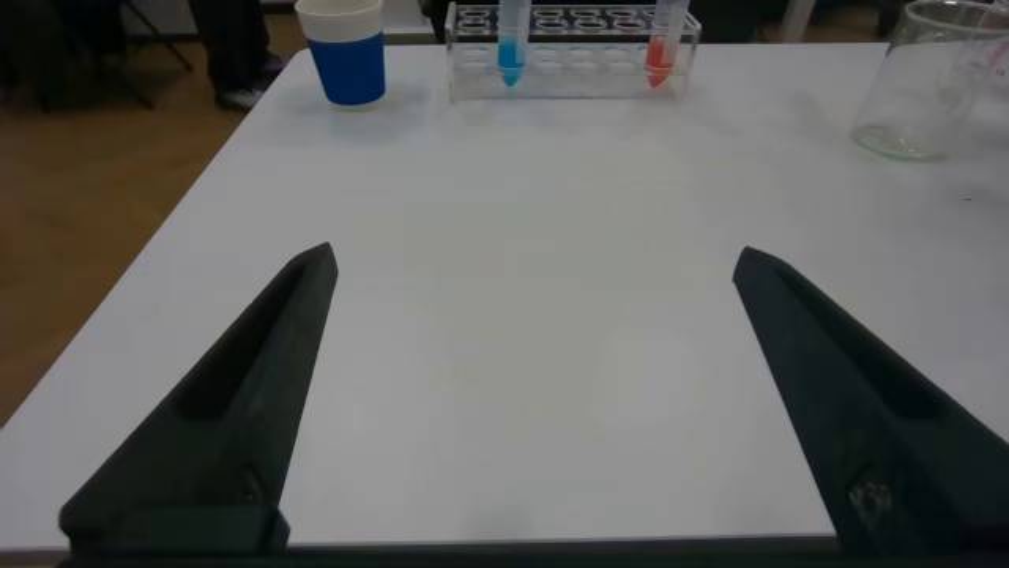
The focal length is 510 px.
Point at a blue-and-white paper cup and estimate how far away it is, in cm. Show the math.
Location: (341, 22)
Edge pixels: (312, 53), (382, 53)
Size in the image = 382 - 312 = 70 px
Physical size ~ 6.2 cm
Depth = focal length * physical size / size in the image = 510 * 6.2 / 70 = 45.2 cm
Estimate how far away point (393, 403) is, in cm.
26.0
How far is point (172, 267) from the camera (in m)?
0.336
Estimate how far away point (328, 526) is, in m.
0.216
